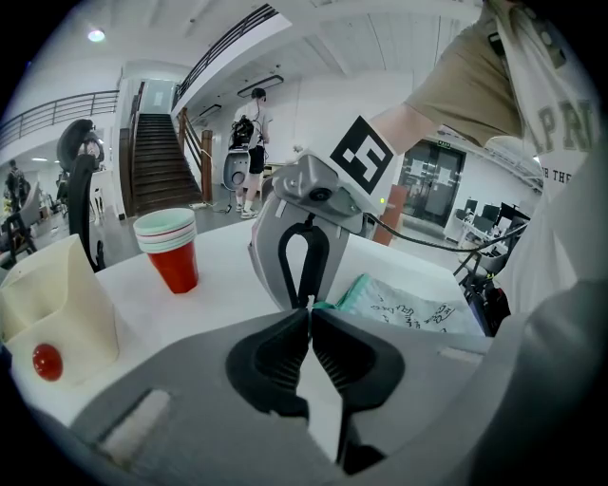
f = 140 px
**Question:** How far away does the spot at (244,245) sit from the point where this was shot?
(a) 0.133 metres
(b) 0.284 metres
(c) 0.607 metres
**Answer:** (b) 0.284 metres

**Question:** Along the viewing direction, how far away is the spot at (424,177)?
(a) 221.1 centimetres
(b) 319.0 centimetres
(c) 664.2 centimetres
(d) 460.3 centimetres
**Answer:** (b) 319.0 centimetres

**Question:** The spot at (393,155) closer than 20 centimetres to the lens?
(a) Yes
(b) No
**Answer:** (a) Yes

